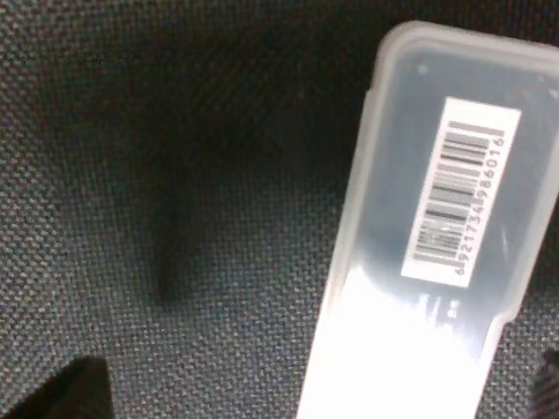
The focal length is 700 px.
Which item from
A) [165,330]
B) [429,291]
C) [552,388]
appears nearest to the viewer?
[552,388]

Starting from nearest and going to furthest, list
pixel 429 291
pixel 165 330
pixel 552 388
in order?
pixel 552 388
pixel 429 291
pixel 165 330

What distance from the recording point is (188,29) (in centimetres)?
13.3

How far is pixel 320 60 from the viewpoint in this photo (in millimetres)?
134

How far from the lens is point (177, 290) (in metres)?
0.151

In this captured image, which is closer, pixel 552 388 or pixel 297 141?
pixel 552 388

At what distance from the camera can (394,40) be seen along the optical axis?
0.123m

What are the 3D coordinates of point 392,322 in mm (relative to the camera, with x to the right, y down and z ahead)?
(22, 22, 136)

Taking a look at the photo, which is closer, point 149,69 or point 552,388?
point 552,388

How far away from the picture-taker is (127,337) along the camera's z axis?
156 mm

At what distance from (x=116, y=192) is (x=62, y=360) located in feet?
0.140

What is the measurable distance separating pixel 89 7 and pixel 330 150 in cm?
5.2

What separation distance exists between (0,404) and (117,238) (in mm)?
52

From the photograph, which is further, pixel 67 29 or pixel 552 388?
pixel 67 29

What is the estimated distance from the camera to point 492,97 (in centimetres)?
12.1

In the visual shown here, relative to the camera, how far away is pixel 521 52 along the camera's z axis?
0.120 meters

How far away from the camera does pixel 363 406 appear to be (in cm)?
14.3

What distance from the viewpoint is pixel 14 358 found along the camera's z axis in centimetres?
15.8

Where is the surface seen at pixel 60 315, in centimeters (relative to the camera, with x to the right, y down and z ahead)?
(-4.8, 2.3, 15.4)

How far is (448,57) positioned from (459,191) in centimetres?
2.4

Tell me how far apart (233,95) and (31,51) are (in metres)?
0.039

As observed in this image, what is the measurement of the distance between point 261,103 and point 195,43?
16 mm

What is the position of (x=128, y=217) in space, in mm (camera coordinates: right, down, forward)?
(-31, 2, 146)
